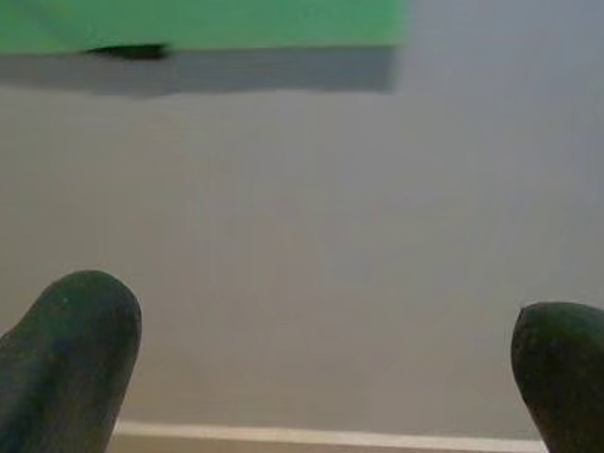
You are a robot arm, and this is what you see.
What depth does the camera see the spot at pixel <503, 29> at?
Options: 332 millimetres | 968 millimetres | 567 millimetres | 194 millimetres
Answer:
567 millimetres
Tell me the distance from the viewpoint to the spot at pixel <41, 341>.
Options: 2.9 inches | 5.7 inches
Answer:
2.9 inches
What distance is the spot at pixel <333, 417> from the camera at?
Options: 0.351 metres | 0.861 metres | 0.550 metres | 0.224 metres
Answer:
0.861 metres
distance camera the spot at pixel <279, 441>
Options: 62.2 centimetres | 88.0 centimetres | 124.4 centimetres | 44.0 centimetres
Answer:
88.0 centimetres
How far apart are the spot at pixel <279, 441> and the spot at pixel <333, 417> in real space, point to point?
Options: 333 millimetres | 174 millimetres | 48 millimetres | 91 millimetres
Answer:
91 millimetres
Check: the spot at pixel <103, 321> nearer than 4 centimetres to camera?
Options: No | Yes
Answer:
No
